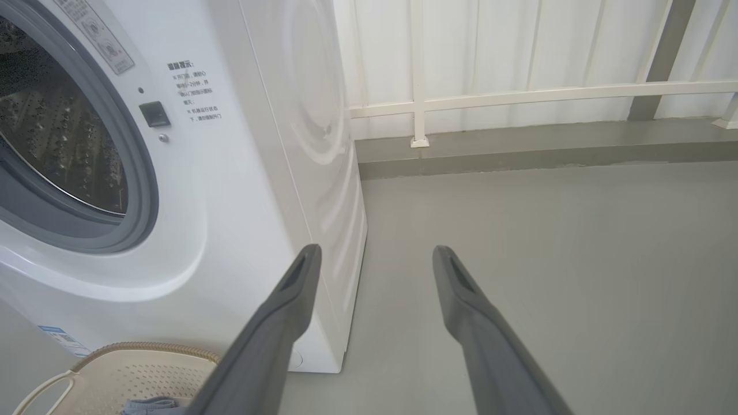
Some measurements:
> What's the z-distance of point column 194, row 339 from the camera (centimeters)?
The camera is 46.1 centimeters from point column 194, row 339.
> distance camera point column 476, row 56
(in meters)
That's 0.960 meters.
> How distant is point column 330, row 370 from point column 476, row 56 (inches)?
Roughly 41.7 inches.
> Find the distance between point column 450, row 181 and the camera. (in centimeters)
I'd say 102.7 centimeters.
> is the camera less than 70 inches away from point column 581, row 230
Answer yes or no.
Yes.
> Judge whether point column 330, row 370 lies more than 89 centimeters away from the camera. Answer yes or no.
No.
